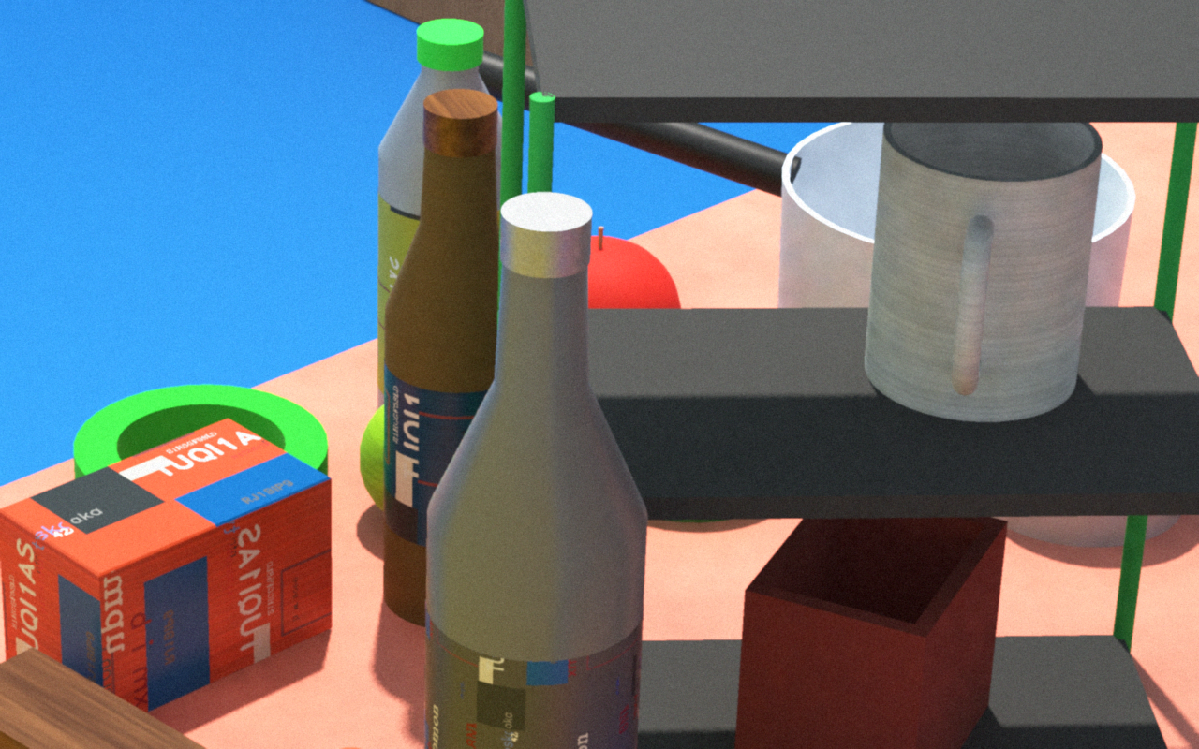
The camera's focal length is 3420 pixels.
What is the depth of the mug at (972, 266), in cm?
127.7
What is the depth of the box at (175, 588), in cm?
143.1
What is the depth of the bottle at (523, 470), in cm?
116.5
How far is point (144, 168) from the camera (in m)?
3.32
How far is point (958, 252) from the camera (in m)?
1.26
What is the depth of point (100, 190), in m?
3.28
